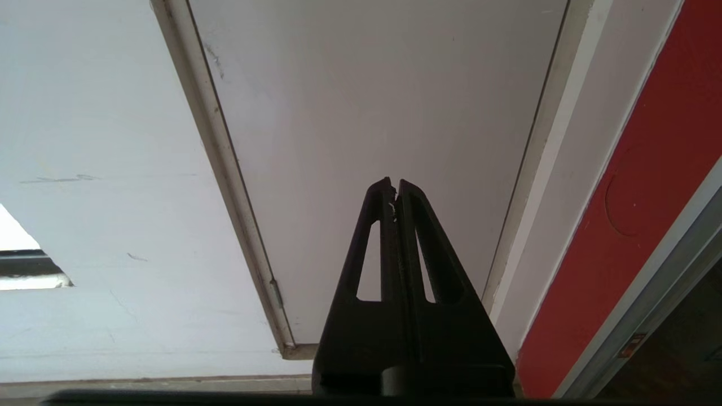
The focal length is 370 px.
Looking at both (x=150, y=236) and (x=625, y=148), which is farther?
(x=150, y=236)

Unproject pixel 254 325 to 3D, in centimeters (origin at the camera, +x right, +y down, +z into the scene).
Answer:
(-27.1, 30.6, 93.2)

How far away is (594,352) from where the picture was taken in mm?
660

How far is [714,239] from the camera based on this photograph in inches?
18.63

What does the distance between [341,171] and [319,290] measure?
1.165ft

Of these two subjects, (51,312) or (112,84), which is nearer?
(112,84)

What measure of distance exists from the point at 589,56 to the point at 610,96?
0.075 m

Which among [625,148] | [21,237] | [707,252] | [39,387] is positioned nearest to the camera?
[707,252]

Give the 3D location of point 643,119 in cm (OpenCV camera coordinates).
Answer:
(40.9, -12.3, 52.5)

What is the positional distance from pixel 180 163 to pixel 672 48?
2.404ft

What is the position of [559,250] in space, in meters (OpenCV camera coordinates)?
(0.407, 0.094, 0.746)

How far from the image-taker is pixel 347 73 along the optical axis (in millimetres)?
550

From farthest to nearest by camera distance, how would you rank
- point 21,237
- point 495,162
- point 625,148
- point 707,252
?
point 21,237 → point 495,162 → point 625,148 → point 707,252

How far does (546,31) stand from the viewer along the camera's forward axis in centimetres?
51.5

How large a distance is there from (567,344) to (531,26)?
619 mm

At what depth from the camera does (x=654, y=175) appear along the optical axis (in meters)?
0.511

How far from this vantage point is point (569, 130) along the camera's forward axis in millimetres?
576

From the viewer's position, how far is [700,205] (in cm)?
44.3

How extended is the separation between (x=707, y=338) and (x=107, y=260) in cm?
115.9

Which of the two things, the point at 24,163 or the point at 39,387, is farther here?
the point at 39,387

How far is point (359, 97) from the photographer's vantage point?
0.573 metres

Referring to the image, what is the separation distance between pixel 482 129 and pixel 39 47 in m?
0.654

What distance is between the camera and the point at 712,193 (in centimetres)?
42.7
